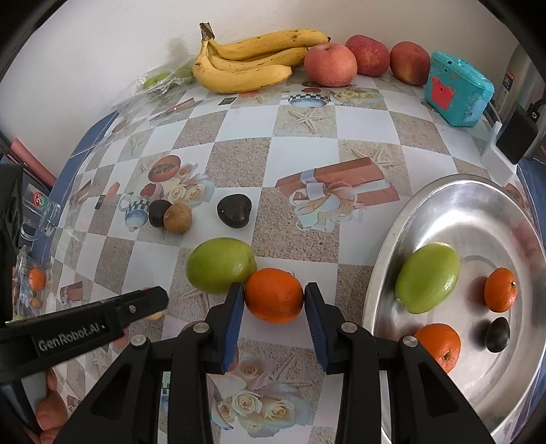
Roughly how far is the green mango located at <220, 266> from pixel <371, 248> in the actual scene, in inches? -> 4.2 inches
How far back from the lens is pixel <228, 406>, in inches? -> 4.5 inches
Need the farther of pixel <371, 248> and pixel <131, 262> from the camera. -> pixel <131, 262>
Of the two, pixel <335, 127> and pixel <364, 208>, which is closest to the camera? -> pixel <364, 208>
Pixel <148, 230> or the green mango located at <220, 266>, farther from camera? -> pixel <148, 230>
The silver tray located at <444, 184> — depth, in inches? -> 4.4 inches
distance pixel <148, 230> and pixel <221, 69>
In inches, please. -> 10.5 inches
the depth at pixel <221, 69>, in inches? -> 9.8 inches
